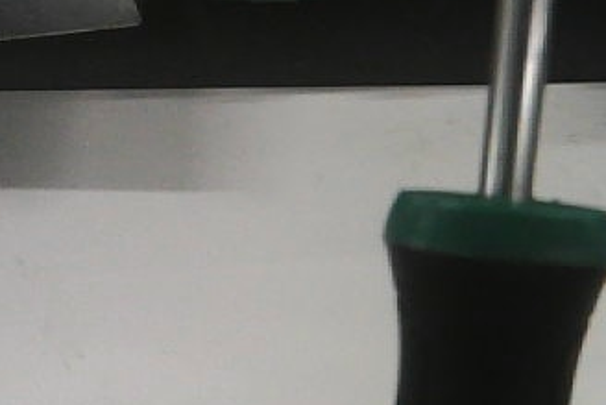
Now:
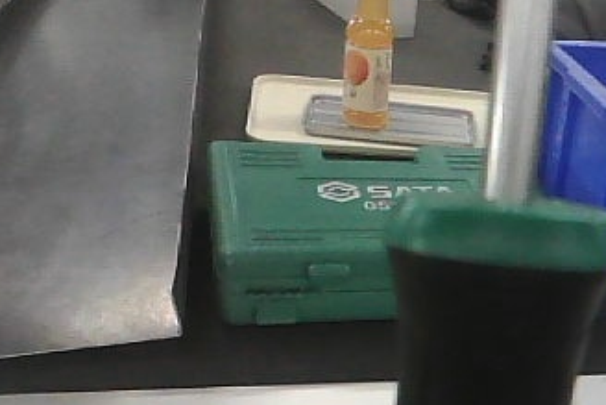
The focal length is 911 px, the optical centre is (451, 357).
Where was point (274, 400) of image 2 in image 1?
[273, 109]
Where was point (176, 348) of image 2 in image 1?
[142, 34]
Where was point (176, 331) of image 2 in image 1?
[133, 19]
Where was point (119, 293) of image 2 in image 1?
out of view
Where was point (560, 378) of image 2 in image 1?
on the gripper
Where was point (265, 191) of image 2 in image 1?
out of view
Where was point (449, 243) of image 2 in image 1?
moved
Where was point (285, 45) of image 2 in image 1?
out of view
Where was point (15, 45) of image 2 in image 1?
out of view
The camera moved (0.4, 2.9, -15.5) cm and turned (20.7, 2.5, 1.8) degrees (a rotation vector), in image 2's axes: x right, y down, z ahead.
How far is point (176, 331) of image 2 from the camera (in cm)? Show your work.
Same point in image 1: (133, 19)
Lens distortion: small
Corrected for the turn = (133, 19) rotated by (-20.7, -2.5, -1.8) degrees = (104, 370)
Shift in x = 104 - 176 = -72 px
Pixels from centre = 104 - 451 = -347 px
Depth = (focal length * move right - pixels from centre * move ahead) / shift = (911 * 0.4 - (-347) * (-15.5)) / (-72) = (364.4 - 5378.5) / (-72) = -5014.1 / (-72) = 69.6 cm
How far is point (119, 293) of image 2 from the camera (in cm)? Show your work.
Same point in image 1: out of view, so can't triangulate
Depth ~ 75.6 cm
